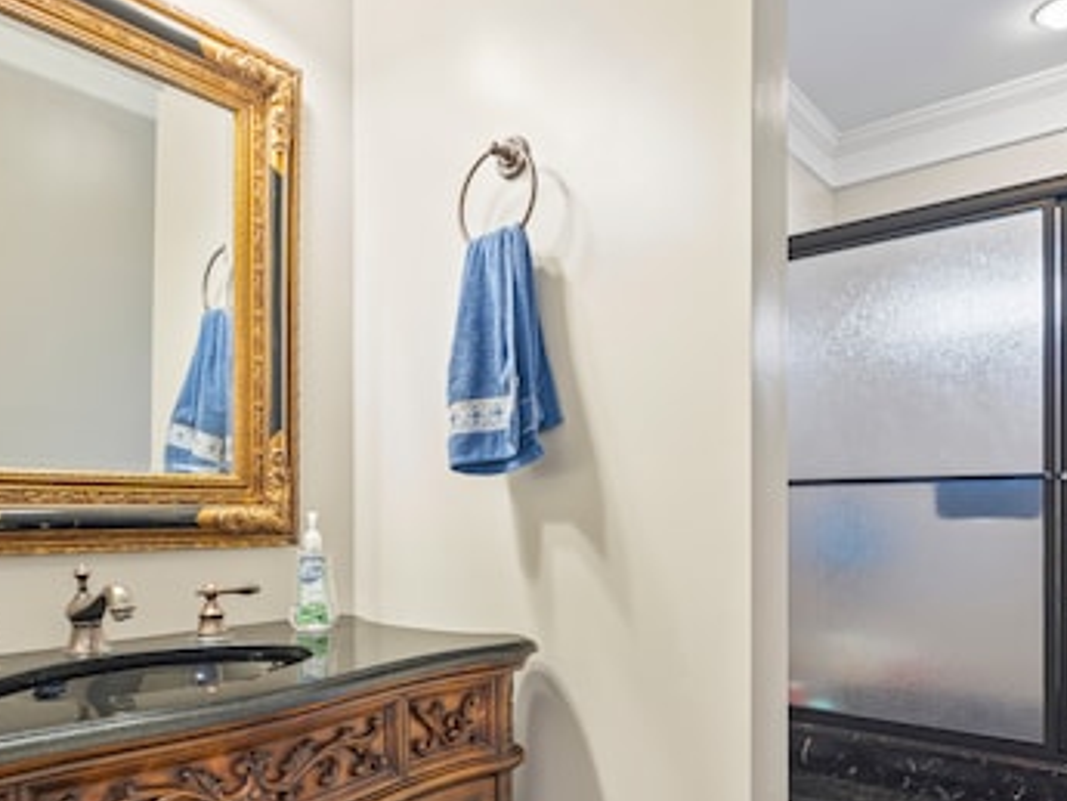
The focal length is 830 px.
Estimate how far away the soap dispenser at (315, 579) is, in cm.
146.2
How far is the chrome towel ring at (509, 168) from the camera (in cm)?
145.5
